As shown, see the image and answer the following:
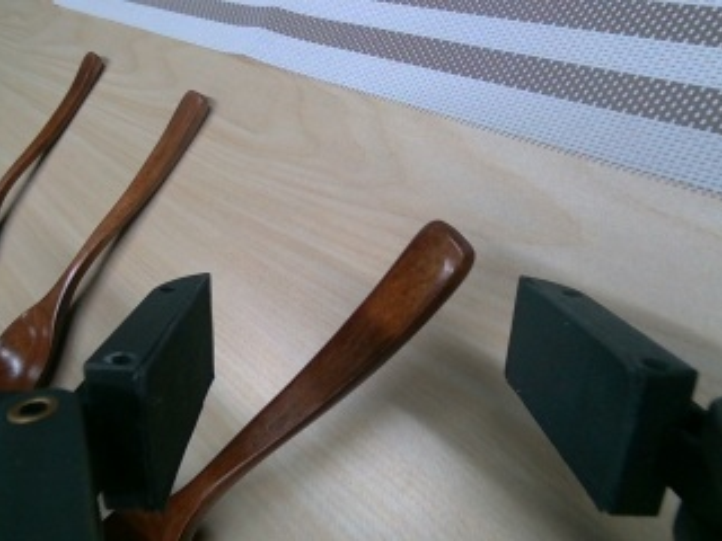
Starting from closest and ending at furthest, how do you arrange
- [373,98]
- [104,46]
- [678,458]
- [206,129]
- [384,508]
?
[678,458] → [384,508] → [373,98] → [206,129] → [104,46]

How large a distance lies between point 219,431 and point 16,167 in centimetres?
21.2

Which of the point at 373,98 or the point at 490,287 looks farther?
the point at 373,98

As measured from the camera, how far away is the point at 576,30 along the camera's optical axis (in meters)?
0.152

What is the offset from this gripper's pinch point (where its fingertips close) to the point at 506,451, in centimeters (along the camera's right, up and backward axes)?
(3.8, -3.8, -1.2)

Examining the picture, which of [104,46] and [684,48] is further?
[104,46]

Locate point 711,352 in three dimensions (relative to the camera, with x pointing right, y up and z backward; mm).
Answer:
(76, -18, -114)

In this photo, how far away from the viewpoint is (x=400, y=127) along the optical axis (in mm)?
168

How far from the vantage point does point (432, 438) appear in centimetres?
13.2

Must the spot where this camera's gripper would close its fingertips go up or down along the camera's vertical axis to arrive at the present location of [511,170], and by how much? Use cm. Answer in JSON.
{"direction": "up", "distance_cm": 3.6}

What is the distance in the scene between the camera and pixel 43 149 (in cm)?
26.6

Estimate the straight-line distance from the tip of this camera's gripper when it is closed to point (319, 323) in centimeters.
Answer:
4.8

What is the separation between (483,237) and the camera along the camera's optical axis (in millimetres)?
144

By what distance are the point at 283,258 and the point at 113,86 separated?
6.75 inches

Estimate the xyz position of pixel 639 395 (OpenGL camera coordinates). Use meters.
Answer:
(0.036, -0.016, -0.067)

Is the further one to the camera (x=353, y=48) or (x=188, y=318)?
(x=353, y=48)

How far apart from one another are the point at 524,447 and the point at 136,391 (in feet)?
0.314

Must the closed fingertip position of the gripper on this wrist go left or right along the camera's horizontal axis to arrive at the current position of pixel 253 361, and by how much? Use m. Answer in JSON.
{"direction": "left", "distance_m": 0.034}

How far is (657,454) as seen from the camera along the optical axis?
0.228 feet

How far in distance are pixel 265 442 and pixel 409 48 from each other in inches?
5.57

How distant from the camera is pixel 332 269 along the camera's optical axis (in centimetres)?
16.2

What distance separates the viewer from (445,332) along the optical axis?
140 mm

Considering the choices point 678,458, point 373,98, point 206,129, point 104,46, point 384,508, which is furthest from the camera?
point 104,46

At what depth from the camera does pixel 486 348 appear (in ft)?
0.440

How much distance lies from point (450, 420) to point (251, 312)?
3.03 inches

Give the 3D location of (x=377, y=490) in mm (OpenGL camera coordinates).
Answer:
(4, -60, -134)

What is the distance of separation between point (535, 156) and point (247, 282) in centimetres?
10.3
